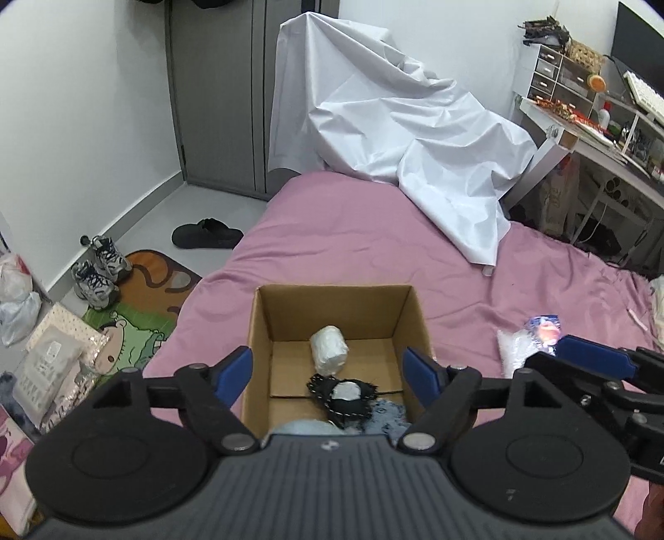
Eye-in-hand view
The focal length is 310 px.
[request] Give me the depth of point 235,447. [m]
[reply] 0.058 metres
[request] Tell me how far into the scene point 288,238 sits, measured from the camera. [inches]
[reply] 18.8 inches
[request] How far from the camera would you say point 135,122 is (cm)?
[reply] 102.1 centimetres
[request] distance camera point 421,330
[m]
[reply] 0.270 metres
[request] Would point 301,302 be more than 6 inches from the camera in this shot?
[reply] Yes
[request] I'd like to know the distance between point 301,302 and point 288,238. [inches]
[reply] 7.7 inches
